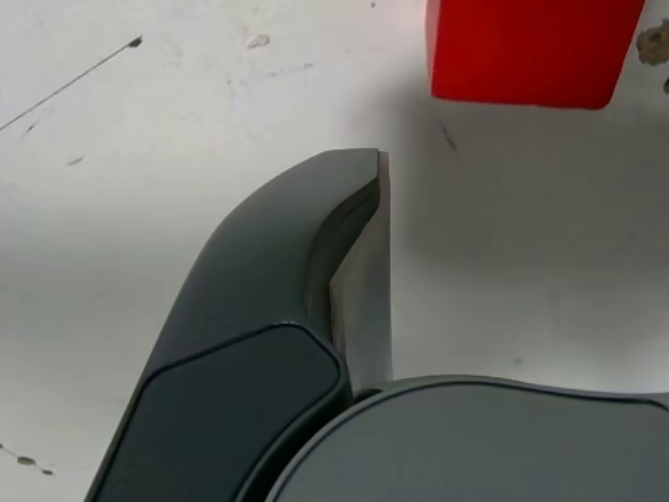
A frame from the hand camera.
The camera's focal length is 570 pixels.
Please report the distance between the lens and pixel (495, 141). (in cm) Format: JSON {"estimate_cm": 17.3}
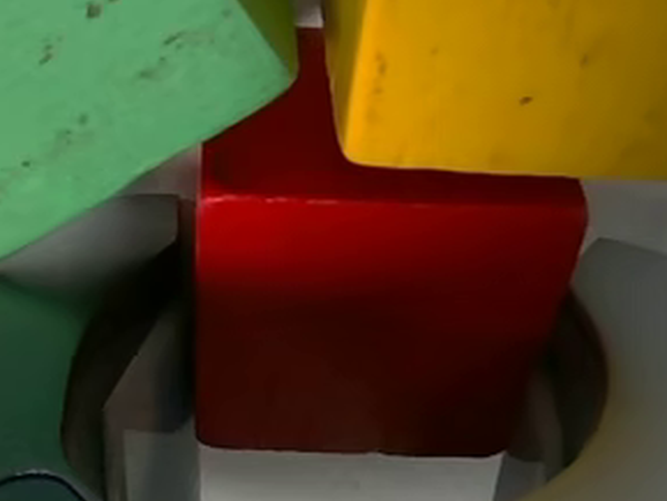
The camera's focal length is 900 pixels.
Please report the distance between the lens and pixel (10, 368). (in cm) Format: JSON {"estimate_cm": 8.1}
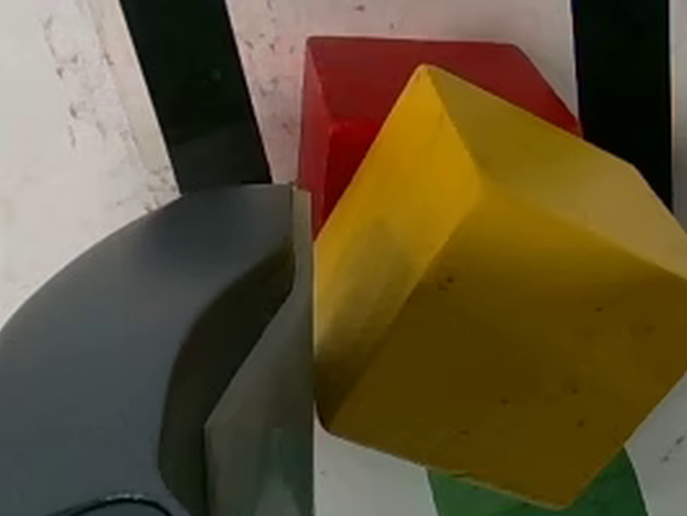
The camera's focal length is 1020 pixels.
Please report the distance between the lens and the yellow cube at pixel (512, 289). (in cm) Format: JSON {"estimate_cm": 12.3}
